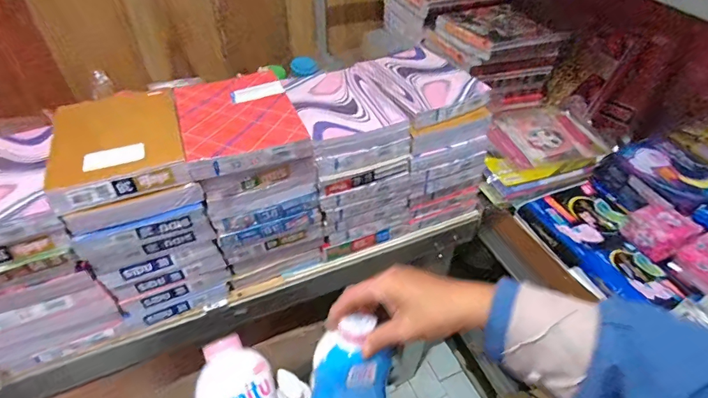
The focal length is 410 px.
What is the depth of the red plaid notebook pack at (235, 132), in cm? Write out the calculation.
Edges: (183, 146), (303, 122)
Real size ~ 18.2 cm
Size in pixels = sqrt((303 - 183)**2 + (146 - 122)**2) = 122 px
Depth = focal length * real size / size in pixels = 410 * 18.2 / 122 = 61.2 cm
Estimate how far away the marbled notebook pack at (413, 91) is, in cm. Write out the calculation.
Edges: (354, 66), (489, 99)
Real size ~ 25.8 cm
Size in pixels = sqrt((489 - 354)**2 + (99 - 66)**2) = 139 px
Depth = focal length * real size / size in pixels = 410 * 25.8 / 139 = 76.1 cm
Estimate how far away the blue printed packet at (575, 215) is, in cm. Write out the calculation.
Edges: (540, 238), (622, 208)
Real size ~ 16.6 cm
Size in pixels = sqrt((622 - 540)**2 + (238 - 208)**2) = 87 px
Depth = focal length * real size / size in pixels = 410 * 16.6 / 87 = 78.2 cm
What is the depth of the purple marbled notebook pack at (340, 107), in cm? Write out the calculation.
Edges: (310, 136), (404, 112)
Real size ~ 16.4 cm
Size in pixels = sqrt((404 - 310)**2 + (136 - 112)**2) = 97 px
Depth = focal length * real size / size in pixels = 410 * 16.4 / 97 = 69.3 cm
